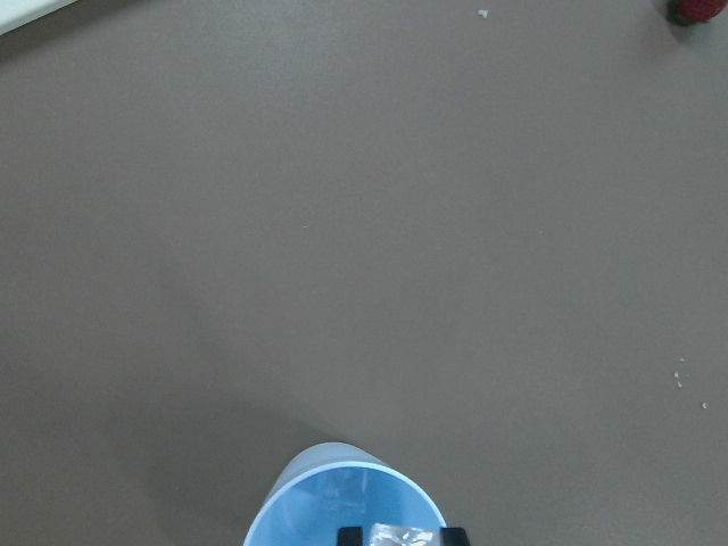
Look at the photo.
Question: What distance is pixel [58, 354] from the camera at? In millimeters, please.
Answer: ~257 millimeters

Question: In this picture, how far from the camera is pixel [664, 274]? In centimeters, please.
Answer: ~30.8 centimeters

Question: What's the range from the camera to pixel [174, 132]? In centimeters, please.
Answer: ~27.5 centimeters

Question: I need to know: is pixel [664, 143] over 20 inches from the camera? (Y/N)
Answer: N

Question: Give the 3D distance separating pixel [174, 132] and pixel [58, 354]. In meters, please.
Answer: ~0.125 meters

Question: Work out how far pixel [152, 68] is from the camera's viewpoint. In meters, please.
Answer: ~0.277 meters

